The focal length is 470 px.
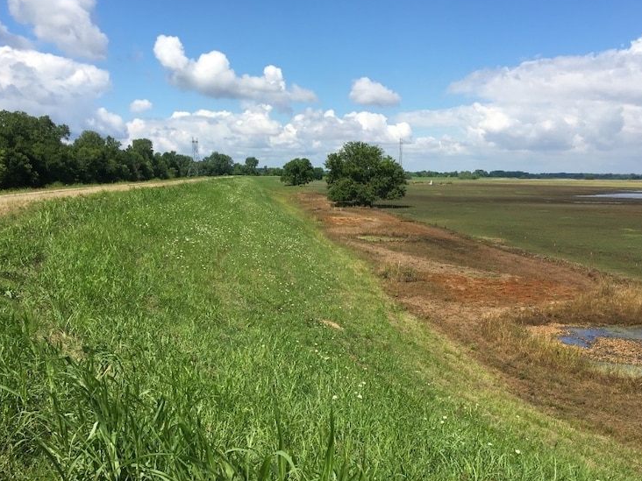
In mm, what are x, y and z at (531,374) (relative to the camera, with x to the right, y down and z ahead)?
(5883, 3741, 12984)

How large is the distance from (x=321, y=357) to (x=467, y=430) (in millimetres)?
3117

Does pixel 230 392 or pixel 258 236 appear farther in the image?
pixel 258 236

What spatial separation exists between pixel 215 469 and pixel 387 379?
23.2ft

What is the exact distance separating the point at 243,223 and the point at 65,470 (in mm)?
21624

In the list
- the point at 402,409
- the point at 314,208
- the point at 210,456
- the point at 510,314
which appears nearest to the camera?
the point at 210,456

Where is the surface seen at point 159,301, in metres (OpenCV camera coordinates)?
(-3.29, 1.25, 9.71)

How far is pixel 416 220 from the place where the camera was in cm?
5505

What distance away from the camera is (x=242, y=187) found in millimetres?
57430

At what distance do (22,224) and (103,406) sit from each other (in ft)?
30.5

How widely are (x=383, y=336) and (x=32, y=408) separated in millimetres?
10861

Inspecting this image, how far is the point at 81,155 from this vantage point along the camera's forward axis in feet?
240

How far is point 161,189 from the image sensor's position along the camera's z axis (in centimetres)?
2904

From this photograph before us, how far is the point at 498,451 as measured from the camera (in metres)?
6.69

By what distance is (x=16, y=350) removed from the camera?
15.2 ft

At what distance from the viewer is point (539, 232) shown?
44.4 meters

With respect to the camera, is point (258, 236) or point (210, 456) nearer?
point (210, 456)

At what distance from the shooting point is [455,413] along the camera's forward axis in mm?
8831

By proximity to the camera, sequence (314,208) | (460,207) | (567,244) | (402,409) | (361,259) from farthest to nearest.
(460,207) > (314,208) > (567,244) > (361,259) > (402,409)

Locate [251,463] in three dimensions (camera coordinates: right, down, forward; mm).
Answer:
(-544, 1746, 3723)

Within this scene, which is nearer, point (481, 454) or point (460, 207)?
point (481, 454)

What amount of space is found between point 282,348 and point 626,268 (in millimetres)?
26195

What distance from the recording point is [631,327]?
17853 mm
